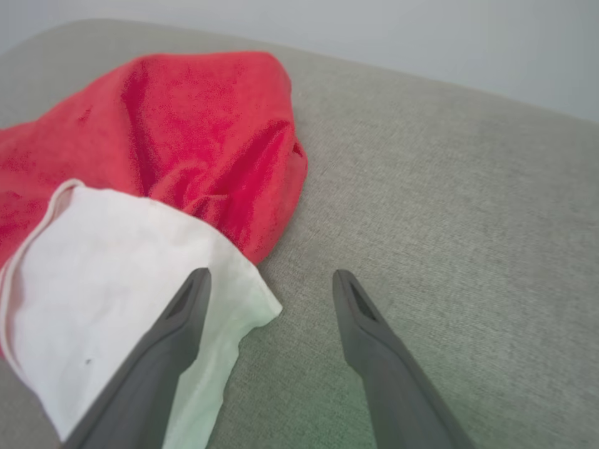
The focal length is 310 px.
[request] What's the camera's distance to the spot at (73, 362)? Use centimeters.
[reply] About 9.6 cm from the camera.
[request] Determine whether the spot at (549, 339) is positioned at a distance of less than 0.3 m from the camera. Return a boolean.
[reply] true
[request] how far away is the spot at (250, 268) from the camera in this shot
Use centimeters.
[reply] The spot at (250, 268) sits about 13.0 cm away.
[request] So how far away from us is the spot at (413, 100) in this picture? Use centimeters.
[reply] That's 27.0 cm.
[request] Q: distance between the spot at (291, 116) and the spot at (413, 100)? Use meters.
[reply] About 0.152 m, straight-line.
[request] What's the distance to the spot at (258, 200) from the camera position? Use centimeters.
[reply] 15.0 cm, roughly.
